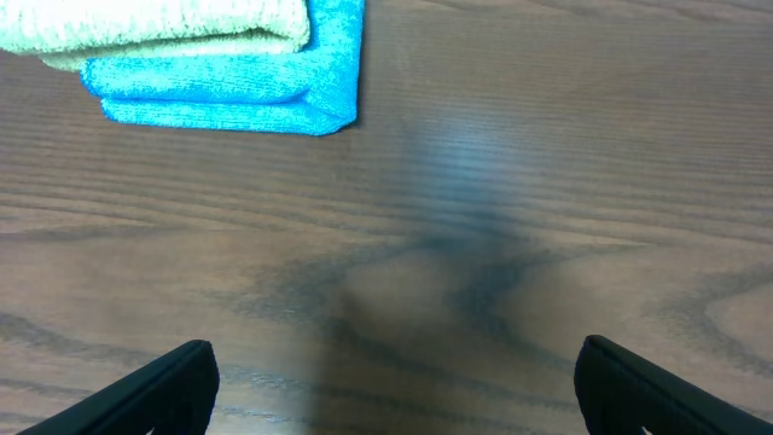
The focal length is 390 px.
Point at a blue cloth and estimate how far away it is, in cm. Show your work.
Pixel: (267, 92)
Opposite edges: (83, 67), (358, 67)
Size in the image = 358 - 83 = 275 px
Actual size ≈ 14.7 cm
Distance from the camera = focal length * actual size / size in the image = 390 * 14.7 / 275 = 20.8 cm
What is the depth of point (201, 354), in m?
0.089
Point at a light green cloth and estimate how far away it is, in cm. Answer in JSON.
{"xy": [65, 30], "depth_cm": 19.4}
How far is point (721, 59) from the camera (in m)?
0.266
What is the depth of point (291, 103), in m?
0.224
